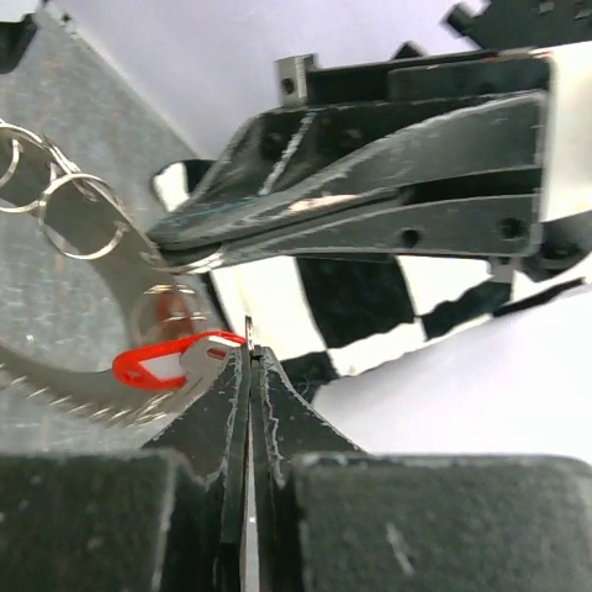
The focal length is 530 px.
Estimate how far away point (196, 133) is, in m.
0.85
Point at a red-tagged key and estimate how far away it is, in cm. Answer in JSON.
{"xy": [152, 364], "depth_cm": 15.8}
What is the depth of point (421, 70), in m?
0.17
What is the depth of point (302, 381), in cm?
76.2
